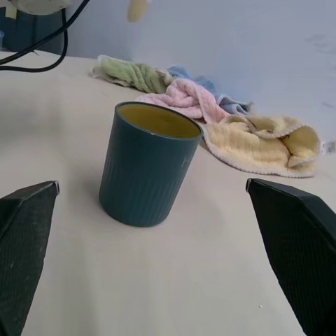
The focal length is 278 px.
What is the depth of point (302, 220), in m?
0.071
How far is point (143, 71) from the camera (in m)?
0.707
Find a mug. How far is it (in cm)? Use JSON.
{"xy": [148, 163], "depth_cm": 22.8}
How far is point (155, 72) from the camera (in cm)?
70.4
